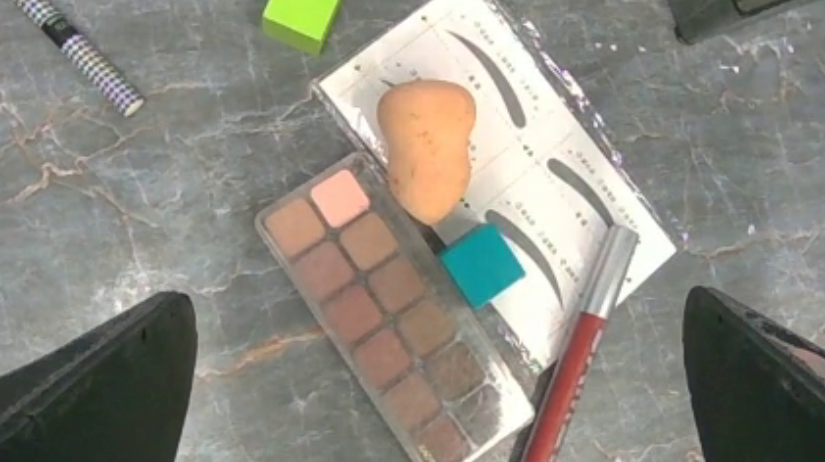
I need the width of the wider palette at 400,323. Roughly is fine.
Maybe 5 cm.

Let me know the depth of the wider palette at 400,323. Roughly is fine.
34 cm.

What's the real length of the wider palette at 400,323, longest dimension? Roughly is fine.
Looks like 13 cm.

